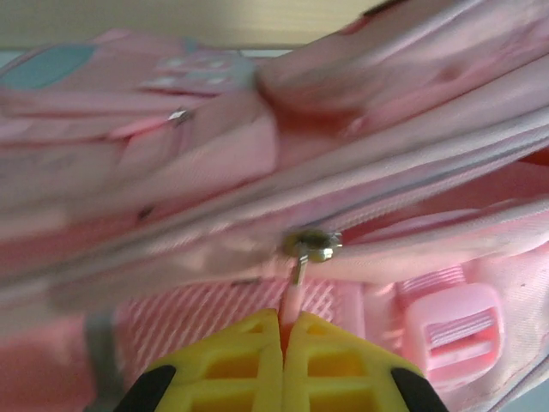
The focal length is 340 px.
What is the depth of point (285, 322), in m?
0.08
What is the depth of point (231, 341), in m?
0.07
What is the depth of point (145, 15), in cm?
42.4
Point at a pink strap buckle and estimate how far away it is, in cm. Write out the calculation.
Pixel: (452, 338)
Edge pixels: (447, 269), (457, 387)
Span in the image = sqrt((457 - 447)**2 + (387 - 269)**2) = 118 px
True span ~ 4.2 cm
Depth = focal length * true span / span in the image = 340 * 4.2 / 118 = 12.1 cm
